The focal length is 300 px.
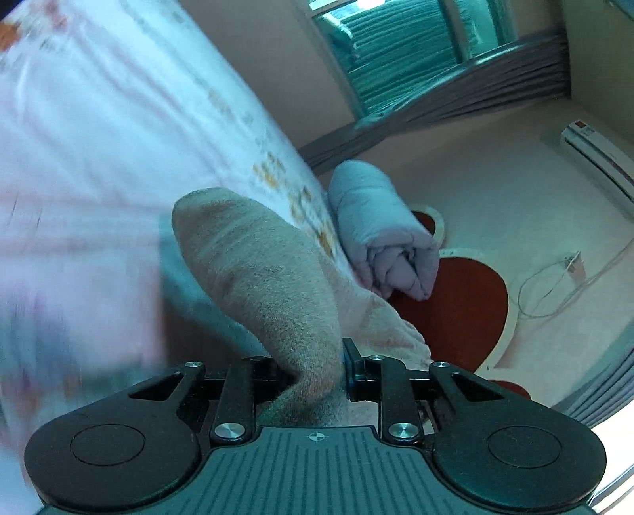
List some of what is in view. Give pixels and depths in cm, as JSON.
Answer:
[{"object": "floral pink-and-white bedsheet", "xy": [80, 245], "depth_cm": 13.7}]

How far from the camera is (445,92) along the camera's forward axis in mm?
1453

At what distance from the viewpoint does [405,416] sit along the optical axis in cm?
6.8

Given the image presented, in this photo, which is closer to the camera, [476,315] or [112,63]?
[112,63]

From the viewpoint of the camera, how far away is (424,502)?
39 mm

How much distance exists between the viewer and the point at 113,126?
200mm

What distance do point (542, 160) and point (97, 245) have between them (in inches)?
84.97

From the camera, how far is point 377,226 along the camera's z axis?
1.006 metres

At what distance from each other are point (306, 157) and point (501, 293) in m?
1.316

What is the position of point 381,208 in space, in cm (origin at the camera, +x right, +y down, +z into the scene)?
(24.1, -24.2, 105.5)

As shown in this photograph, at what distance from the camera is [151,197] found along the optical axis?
8.88 inches

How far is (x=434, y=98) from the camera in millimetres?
1484

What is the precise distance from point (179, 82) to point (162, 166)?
0.798ft

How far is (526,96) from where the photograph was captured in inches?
59.94

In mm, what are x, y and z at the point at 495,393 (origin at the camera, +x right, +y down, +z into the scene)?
(56, 37, 73)

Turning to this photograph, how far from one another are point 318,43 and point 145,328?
5.425 feet

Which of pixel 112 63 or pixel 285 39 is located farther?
pixel 285 39

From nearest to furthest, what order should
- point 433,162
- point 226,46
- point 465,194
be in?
point 226,46 → point 465,194 → point 433,162
